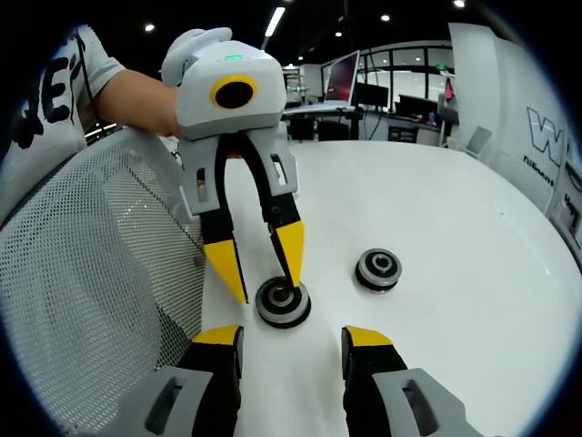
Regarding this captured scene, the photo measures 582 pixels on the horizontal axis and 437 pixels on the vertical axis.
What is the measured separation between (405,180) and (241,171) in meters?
0.347

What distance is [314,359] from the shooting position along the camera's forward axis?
0.388 ft

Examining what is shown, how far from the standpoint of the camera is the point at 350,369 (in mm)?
64

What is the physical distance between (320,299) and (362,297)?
0.123ft

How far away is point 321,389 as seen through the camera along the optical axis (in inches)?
3.92

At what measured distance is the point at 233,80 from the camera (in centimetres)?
8.0

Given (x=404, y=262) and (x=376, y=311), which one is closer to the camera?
(x=376, y=311)

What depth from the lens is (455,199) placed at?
280 millimetres

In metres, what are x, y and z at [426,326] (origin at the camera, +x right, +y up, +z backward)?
(0.117, -0.082, -0.123)

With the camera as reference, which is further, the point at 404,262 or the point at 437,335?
the point at 404,262

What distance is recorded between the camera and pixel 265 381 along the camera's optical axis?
4.16 inches

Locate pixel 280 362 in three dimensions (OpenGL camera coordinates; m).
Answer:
(-0.009, -0.095, -0.117)

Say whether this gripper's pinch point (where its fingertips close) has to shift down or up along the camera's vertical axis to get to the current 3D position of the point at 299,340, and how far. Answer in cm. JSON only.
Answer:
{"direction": "down", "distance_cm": 2.1}

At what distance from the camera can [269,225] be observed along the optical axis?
0.140 m

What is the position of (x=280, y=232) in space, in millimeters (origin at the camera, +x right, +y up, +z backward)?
(-8, 0, -134)

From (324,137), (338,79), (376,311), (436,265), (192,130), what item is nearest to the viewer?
(192,130)

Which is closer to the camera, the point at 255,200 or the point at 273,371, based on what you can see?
the point at 273,371

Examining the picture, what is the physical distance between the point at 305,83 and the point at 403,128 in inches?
121.97

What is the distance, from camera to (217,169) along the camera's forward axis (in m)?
0.130

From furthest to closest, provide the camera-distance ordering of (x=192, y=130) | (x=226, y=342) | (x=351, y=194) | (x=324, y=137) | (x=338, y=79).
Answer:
1. (x=324, y=137)
2. (x=338, y=79)
3. (x=351, y=194)
4. (x=192, y=130)
5. (x=226, y=342)

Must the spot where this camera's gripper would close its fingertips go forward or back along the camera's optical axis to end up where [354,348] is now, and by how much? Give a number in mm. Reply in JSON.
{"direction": "back", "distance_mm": 53}

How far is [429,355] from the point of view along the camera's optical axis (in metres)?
0.102

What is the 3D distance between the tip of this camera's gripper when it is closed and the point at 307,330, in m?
0.020

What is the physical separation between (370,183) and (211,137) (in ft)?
0.927

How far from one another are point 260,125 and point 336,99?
2.341 feet

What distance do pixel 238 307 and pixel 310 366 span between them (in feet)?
0.259

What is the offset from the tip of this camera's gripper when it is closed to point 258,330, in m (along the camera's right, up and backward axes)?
(-0.031, -0.017, -0.013)
